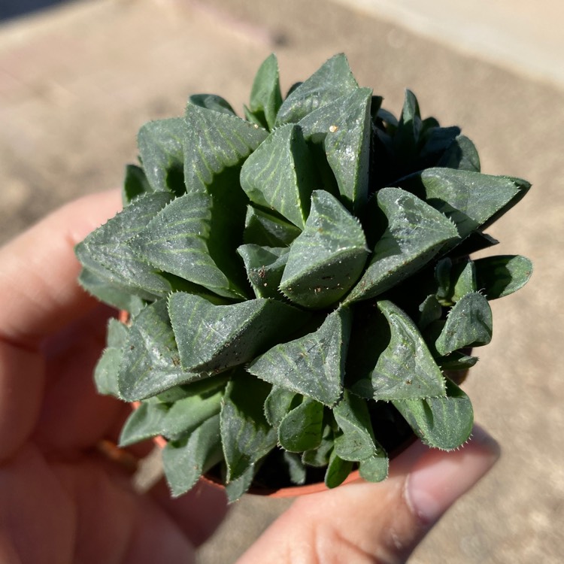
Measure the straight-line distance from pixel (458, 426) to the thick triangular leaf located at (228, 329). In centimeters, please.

4

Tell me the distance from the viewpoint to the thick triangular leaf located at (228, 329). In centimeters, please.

13

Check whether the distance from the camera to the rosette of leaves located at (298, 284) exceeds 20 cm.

no

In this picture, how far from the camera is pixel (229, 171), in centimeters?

14

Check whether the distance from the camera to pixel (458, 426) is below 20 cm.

yes

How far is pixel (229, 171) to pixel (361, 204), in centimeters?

2

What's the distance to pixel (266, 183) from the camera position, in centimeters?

14

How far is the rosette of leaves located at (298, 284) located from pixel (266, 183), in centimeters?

2

